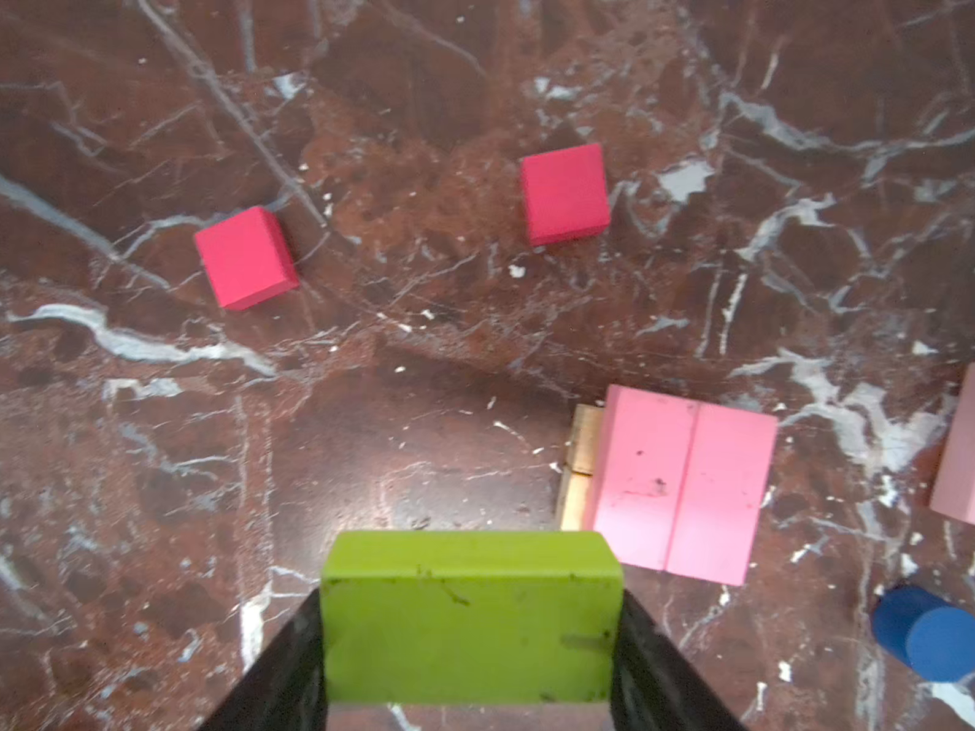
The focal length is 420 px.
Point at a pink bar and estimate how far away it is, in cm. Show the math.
Position in the image: (731, 451)
Edges: (703, 579), (739, 410)
Apparent size = √((739 − 703)² + (579 − 410)²) = 173 px
Actual size ≈ 6.0 cm
Depth = focal length × actual size / apparent size = 420 × 6.0 / 173 = 14.6 cm
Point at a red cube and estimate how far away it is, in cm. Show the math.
Position in the image: (248, 264)
Edges: (207, 274), (285, 243)
Apparent size = √((285 − 207)² + (274 − 243)²) = 84 px
Actual size ≈ 3.3 cm
Depth = focal length × actual size / apparent size = 420 × 3.3 / 84 = 16.5 cm
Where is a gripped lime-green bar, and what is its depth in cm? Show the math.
Position in the image: (457, 617)
Edges: (322, 617), (618, 617)
Apparent size = 618 − 322 = 296 px
Actual size ≈ 5.9 cm
Depth = focal length × actual size / apparent size = 420 × 5.9 / 296 = 8.4 cm
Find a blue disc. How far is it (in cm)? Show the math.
Position in the image: (944, 642)
Edges: (937, 607), (952, 681)
Apparent size = √((952 − 937)² + (681 − 607)²) = 76 px
Actual size ≈ 2.9 cm
Depth = focal length × actual size / apparent size = 420 × 2.9 / 76 = 16.0 cm
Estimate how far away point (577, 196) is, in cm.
16.2
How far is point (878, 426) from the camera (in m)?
0.18
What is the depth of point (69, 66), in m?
0.18
